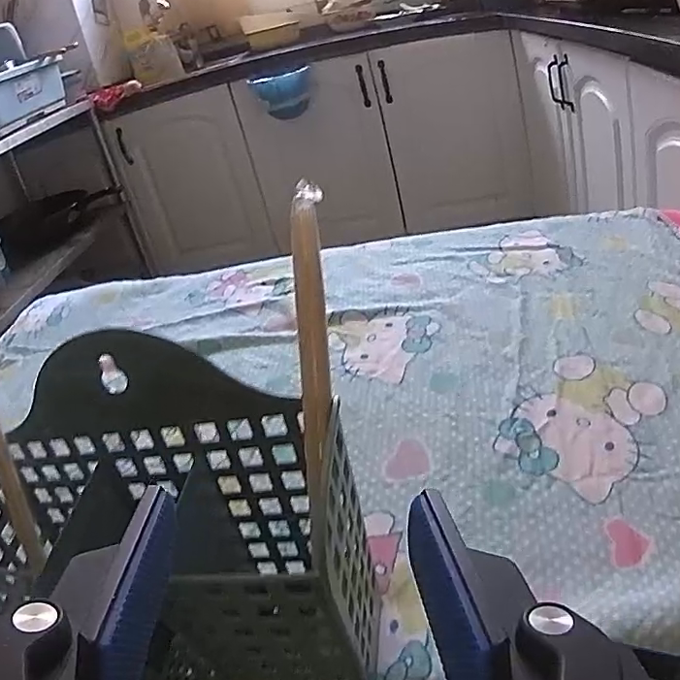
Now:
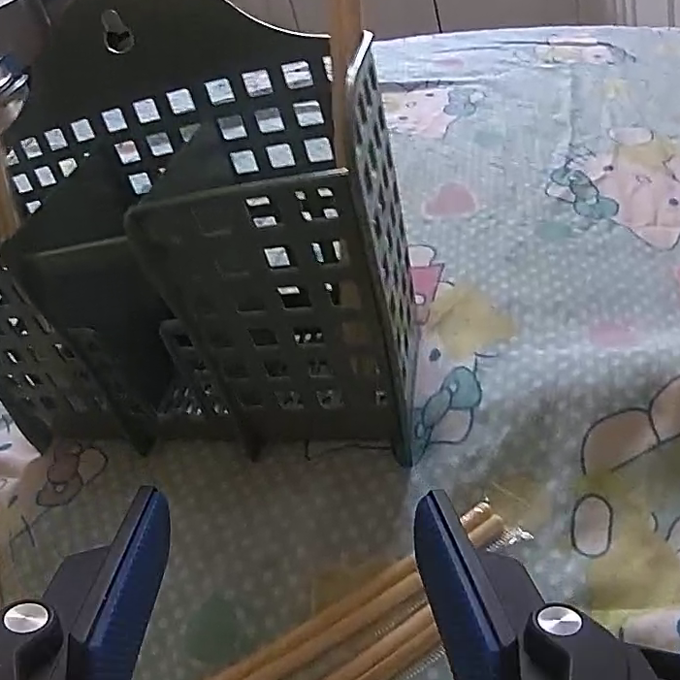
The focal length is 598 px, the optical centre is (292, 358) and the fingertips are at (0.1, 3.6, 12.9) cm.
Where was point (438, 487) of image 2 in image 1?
out of view
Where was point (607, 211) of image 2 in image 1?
[548, 466]
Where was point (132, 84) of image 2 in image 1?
[128, 418]
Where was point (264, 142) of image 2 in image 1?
[246, 472]
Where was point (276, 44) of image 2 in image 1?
[256, 401]
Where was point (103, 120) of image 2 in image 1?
[103, 441]
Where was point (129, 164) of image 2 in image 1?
[127, 477]
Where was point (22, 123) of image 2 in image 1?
[28, 430]
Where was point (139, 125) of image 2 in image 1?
[136, 450]
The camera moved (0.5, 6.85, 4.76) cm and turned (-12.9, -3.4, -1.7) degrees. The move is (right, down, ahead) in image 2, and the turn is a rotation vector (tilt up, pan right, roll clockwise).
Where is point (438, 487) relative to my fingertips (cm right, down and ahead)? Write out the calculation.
Match in image 1: out of view, so can't triangulate
Estimated depth ≈ 18.6 cm
Right of the camera ≈ 4.7 cm
Down from the camera ≈ 4.2 cm
From the fingertips = (right, down, depth) - fingertips = (4.7, 4.2, 18.6) - (0.1, 3.6, 12.9) = (4.6, 0.6, 5.7) cm
Is that point where the fingertips would close? no
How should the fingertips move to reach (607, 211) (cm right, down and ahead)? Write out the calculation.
Match in image 1: (548, 466)
Lens distortion: too large to triangulate
Estimated depth ≈ 26.2 cm
Right of the camera ≈ 15.7 cm
Down from the camera ≈ -7.3 cm
From the fingertips = (right, down, depth) - fingertips = (15.7, -7.3, 26.2) - (0.1, 3.6, 12.9) = (15.6, -10.9, 13.3) cm
Is that point where the fingertips would close? no
